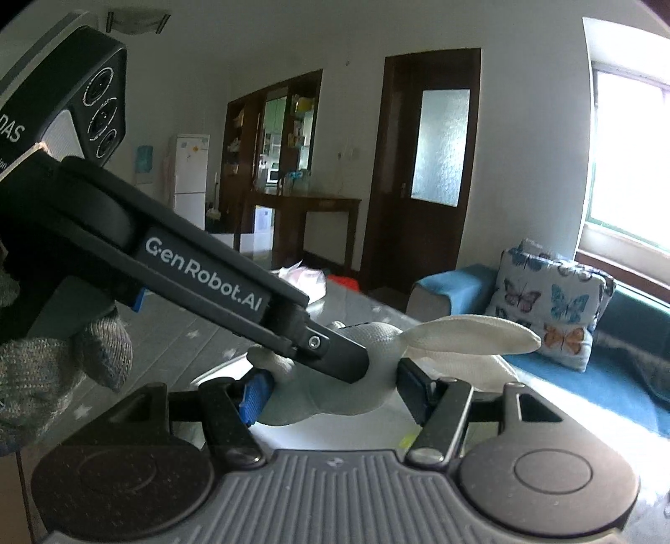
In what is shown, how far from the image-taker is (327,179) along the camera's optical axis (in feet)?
9.249

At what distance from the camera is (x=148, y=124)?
133.87 inches

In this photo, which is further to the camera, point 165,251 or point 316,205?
point 316,205

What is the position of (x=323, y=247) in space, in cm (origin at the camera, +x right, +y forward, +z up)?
(-11.6, 301.0, 41.4)

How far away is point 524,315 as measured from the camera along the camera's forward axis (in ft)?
4.365

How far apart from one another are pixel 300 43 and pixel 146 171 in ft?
8.957

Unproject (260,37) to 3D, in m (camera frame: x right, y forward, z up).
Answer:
(-1.058, 3.250, 3.608)

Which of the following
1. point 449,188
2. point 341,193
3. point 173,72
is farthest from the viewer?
point 173,72

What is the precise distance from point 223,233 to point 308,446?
4163mm

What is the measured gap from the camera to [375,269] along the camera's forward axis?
2704 mm

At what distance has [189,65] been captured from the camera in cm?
337.2

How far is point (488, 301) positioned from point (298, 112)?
2909 mm

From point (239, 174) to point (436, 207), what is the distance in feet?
9.937

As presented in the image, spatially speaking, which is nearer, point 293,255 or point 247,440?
point 247,440

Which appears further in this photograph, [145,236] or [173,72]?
[173,72]

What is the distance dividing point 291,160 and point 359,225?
4.466 feet

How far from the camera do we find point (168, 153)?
3.732 m

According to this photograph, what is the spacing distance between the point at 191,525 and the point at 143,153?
484.4cm

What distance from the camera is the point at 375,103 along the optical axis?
229.5 centimetres

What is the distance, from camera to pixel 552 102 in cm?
128.7

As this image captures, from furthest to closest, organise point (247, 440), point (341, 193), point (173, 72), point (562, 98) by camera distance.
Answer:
point (173, 72) → point (341, 193) → point (562, 98) → point (247, 440)

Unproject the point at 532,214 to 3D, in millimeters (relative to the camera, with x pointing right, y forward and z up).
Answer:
(1210, 1591, 466)

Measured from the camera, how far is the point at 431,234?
7.740 ft
